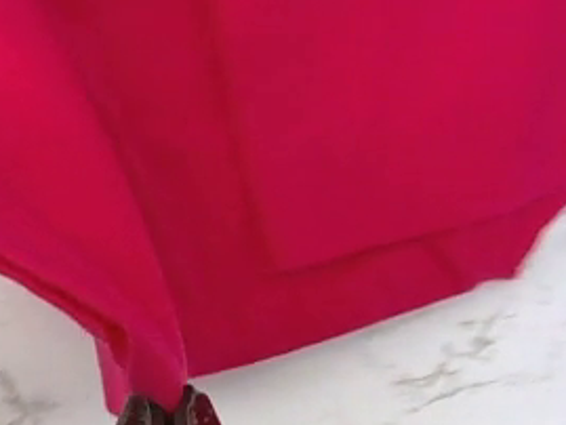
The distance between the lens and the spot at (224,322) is 11.6 inches.
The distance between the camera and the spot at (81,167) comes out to 9.4 inches.
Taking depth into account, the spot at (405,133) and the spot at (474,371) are 4.1 inches apart.
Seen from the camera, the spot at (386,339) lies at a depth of 12.9 inches.
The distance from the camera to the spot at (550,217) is 13.5 inches.
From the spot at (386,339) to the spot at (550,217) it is 3.2 inches.
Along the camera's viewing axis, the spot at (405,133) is 12.4 inches out.
